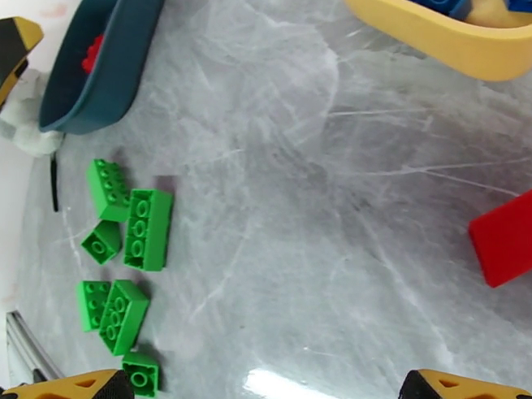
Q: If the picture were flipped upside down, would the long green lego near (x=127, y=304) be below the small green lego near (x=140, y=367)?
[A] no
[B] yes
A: [B] yes
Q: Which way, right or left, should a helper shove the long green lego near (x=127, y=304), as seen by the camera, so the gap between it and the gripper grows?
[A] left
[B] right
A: [A] left
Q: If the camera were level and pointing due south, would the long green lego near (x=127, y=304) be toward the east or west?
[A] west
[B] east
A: [B] east
